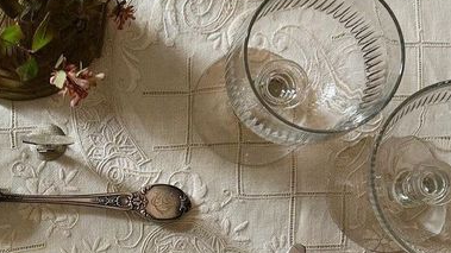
- What distance is the point at 179,109 from the camera at?
A. 35.0 in
B. 21.2 in
C. 7.7 in
D. 12.8 in
- A.
- What distance is the point at 145,73 from the camera at?
A. 19.9 in
B. 35.0 in
C. 61.5 in
D. 11.4 in
- B.
- What distance is the brass candlestick at 25,5 from the camera at?
A. 16.8 in
B. 31.1 in
C. 57.4 in
D. 9.1 in
- B.
- What distance is the crystal wine glass at 314,59 from the camera at?
A. 64.3 in
B. 18.9 in
C. 34.8 in
D. 10.2 in
- C.
- What distance is the point at 382,144 from the camera at?
A. 8.5 in
B. 4.2 in
C. 35.1 in
D. 17.3 in
- C.
